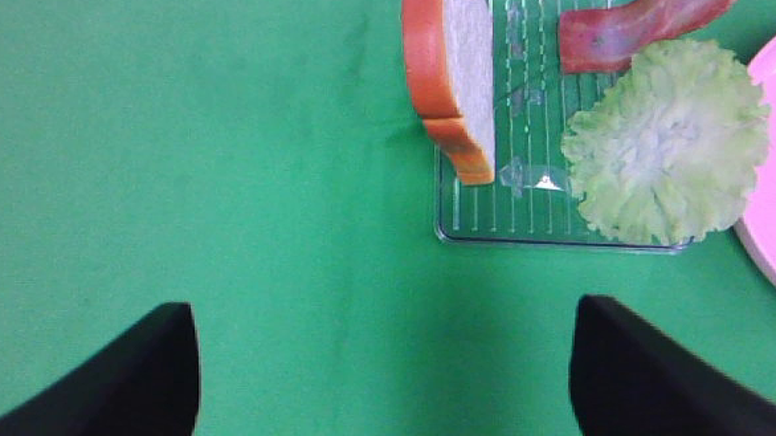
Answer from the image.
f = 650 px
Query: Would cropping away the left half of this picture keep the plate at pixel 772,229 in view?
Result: yes
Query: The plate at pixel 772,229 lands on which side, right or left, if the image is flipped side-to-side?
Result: left
